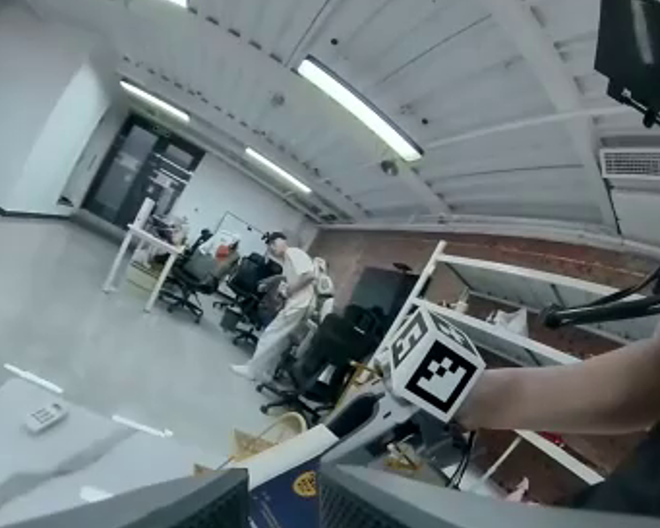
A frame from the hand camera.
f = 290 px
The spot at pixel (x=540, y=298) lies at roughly 192.0 centimetres from the camera.
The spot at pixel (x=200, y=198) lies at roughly 454.4 centimetres from the camera.
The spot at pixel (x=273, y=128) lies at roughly 413.0 centimetres from the camera.
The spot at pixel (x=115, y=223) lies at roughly 399.7 centimetres from the camera.
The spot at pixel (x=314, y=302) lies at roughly 270.1 centimetres from the camera.
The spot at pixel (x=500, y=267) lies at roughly 192.6 centimetres from the camera.
